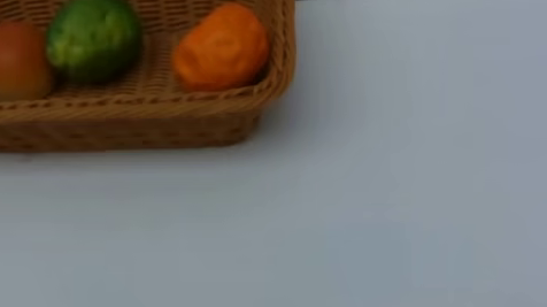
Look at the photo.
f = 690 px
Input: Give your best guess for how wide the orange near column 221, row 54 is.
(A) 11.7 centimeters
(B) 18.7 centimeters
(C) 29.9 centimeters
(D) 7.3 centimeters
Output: D
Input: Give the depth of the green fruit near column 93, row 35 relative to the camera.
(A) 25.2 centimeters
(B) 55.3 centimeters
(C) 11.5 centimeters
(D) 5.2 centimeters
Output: B
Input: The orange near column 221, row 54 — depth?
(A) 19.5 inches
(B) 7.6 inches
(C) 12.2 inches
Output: A
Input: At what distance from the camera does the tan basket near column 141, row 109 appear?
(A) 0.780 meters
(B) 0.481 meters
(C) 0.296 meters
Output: B
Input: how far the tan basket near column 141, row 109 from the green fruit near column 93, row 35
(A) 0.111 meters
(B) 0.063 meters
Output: A
